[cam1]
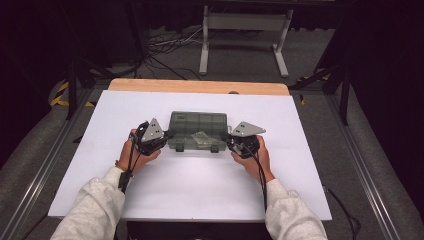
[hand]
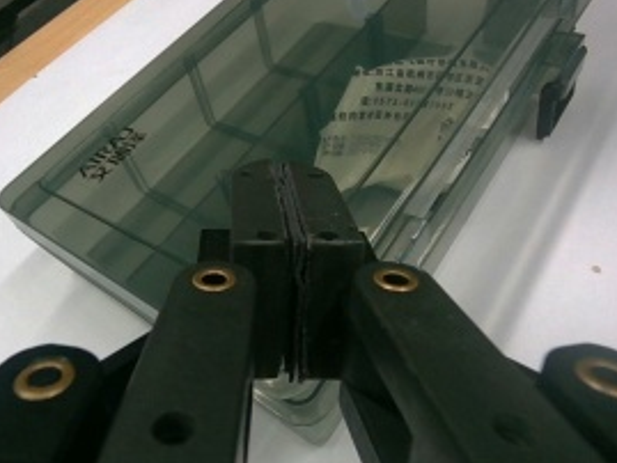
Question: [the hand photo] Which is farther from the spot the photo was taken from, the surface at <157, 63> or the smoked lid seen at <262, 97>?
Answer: The smoked lid seen at <262, 97>.

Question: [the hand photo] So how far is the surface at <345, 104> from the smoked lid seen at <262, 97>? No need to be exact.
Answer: 3 inches.

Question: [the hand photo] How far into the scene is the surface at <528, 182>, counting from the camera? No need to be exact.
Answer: 8 inches.

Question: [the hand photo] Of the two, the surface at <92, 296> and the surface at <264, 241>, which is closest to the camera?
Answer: The surface at <264, 241>.

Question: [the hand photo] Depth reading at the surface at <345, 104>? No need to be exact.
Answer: 7 inches.

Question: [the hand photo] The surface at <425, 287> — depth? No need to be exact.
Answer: 3 inches.

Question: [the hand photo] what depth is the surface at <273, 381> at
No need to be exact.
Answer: 4 inches.

